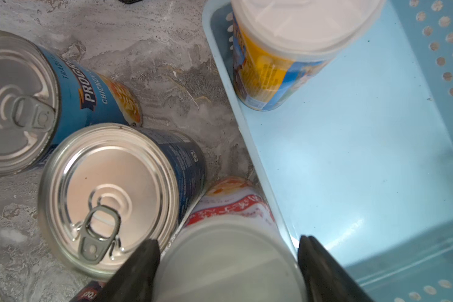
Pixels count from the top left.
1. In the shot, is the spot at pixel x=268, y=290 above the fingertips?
No.
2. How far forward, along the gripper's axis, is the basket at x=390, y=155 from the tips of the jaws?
0.118 meters.
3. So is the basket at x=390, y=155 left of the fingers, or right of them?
Right.
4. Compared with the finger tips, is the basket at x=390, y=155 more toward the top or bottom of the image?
Top.
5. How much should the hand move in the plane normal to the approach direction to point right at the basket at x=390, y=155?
Right by 0.170 meters / down by 0.033 meters.
